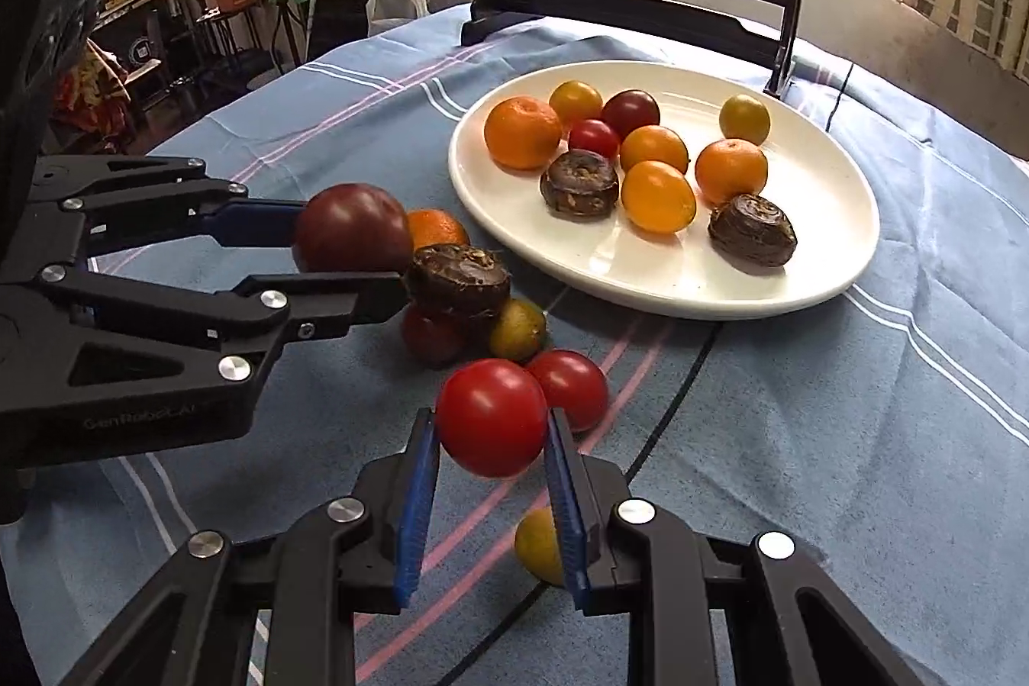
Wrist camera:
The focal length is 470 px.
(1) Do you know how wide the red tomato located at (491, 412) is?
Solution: 2.7cm
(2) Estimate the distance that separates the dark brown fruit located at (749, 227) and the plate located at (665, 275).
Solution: I get 4.8cm.
